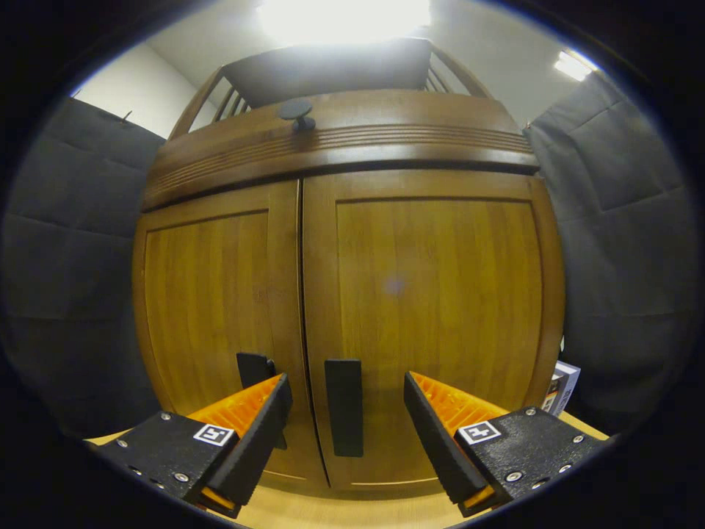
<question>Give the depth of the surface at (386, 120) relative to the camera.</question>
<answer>about 226 millimetres</answer>
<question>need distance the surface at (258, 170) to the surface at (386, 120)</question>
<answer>about 161 millimetres</answer>
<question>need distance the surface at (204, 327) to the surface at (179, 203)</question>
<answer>about 187 millimetres</answer>
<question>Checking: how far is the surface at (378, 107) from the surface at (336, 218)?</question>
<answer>about 178 millimetres</answer>
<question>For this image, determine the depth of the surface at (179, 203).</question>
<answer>about 244 millimetres</answer>
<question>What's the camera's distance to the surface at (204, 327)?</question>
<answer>about 218 millimetres</answer>
